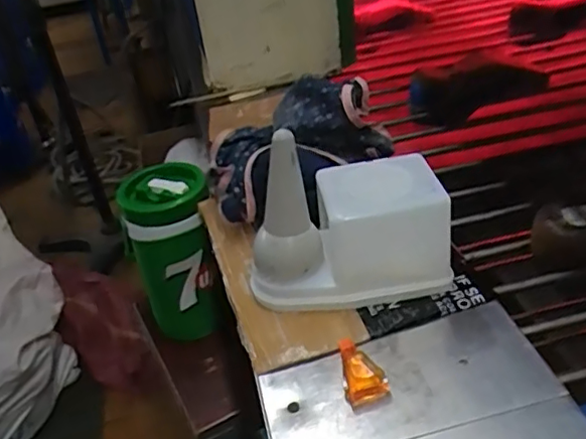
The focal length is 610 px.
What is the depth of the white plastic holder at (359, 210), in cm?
58.1
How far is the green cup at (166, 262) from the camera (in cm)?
85.3
